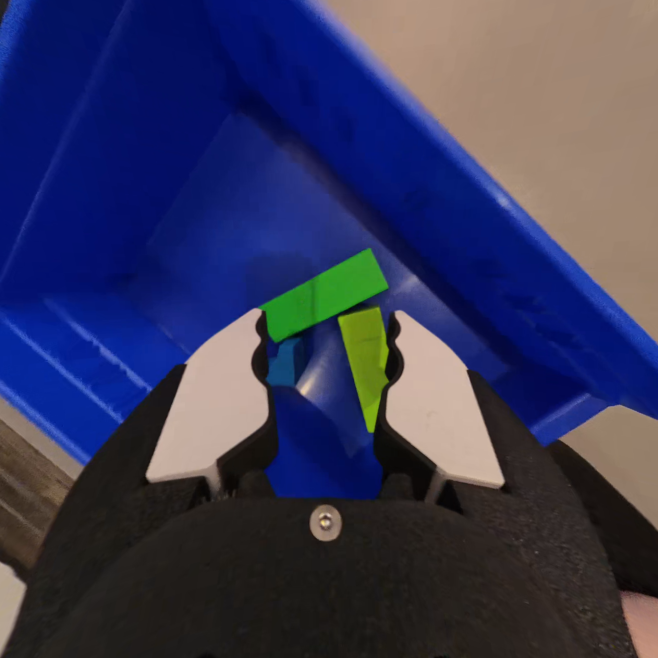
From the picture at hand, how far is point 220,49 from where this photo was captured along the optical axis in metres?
0.151

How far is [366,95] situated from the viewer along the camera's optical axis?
0.096m

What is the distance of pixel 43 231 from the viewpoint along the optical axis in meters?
0.153

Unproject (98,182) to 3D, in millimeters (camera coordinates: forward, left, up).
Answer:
(155, 130, 82)

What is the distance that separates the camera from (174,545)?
0.151ft

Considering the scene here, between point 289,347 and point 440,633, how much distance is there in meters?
0.153

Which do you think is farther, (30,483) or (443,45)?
(30,483)

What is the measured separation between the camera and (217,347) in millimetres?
99

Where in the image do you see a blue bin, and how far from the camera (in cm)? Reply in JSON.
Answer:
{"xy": [142, 178], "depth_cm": 17.3}

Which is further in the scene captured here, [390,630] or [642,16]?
[642,16]

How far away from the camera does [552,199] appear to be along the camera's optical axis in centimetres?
17.0

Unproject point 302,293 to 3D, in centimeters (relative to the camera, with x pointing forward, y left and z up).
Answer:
(18.0, 1.8, 2.3)

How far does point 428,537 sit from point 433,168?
111 millimetres

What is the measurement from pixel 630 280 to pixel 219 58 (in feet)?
0.912

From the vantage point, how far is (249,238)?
0.202m

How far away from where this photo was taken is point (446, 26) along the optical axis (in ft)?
0.518

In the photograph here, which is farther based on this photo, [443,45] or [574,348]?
[443,45]

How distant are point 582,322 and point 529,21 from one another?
174 mm
